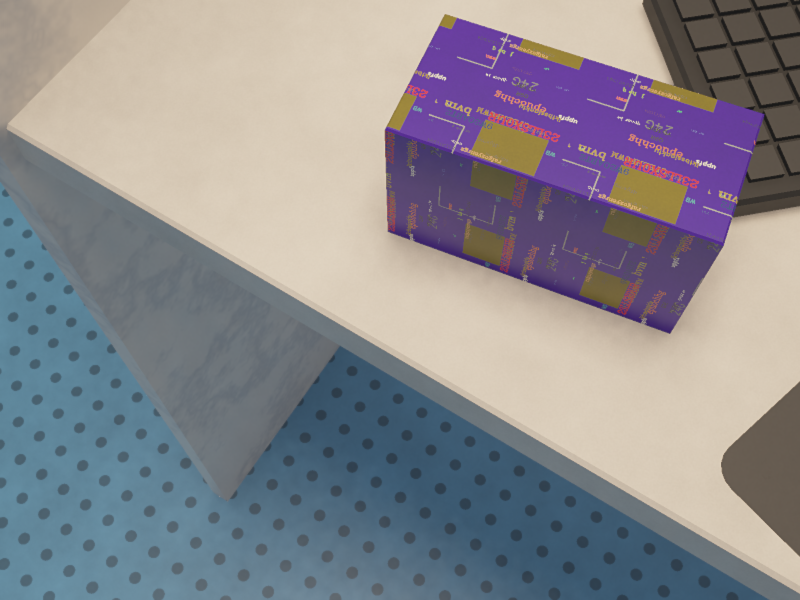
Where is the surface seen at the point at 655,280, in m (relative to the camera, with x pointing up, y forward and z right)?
(0.008, 0.379, 0.101)

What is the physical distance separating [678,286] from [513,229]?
6.9cm

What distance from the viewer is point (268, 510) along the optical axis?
106.7 centimetres

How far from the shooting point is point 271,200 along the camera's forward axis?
44.2cm

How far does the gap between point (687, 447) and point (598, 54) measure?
204mm

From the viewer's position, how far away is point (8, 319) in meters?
1.171

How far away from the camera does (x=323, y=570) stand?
1.038m

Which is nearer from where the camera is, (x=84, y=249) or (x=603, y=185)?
(x=603, y=185)

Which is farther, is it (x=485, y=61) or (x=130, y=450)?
(x=130, y=450)

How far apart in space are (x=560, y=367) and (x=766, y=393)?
86mm

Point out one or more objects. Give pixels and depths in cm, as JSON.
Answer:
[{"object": "box", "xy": [565, 171], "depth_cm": 35.5}]

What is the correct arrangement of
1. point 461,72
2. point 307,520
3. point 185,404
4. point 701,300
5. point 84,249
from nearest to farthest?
1. point 461,72
2. point 701,300
3. point 84,249
4. point 185,404
5. point 307,520

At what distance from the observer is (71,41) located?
0.472 meters

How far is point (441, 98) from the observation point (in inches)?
14.57

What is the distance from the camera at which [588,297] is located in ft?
1.351

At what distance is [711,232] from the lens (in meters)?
0.343

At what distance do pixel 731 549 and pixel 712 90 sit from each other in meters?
0.210

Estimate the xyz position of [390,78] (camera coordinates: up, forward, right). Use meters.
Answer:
(0.109, 0.473, -0.005)
